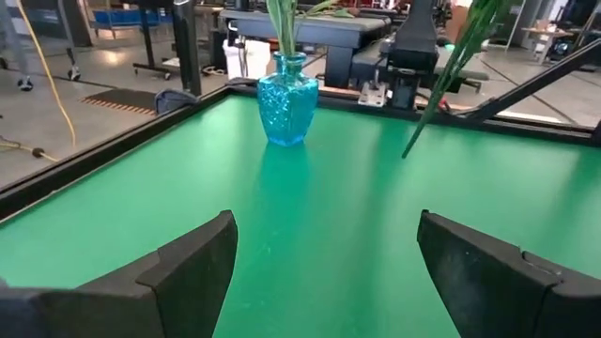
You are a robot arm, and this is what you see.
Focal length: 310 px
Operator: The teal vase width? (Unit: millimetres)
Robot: About 82 mm
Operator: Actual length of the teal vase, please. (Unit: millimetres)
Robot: About 124 mm
